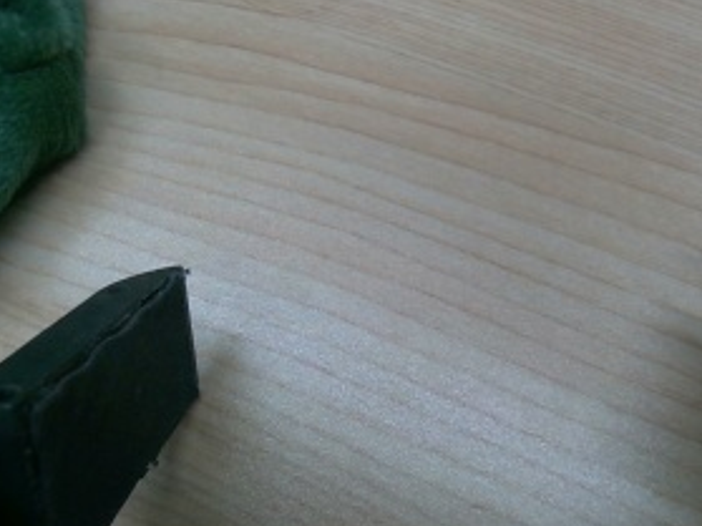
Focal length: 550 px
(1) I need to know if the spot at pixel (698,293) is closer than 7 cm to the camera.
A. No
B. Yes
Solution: A. No
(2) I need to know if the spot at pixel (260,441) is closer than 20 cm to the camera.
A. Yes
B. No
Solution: A. Yes
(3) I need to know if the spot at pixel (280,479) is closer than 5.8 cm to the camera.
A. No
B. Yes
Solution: A. No
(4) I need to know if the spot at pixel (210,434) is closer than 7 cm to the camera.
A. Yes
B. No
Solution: B. No
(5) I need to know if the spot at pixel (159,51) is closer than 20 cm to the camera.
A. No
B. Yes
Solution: B. Yes
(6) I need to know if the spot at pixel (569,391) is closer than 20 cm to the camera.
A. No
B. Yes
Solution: B. Yes
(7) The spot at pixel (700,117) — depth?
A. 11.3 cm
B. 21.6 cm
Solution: A. 11.3 cm
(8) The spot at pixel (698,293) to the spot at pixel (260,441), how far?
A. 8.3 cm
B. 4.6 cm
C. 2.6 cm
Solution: A. 8.3 cm
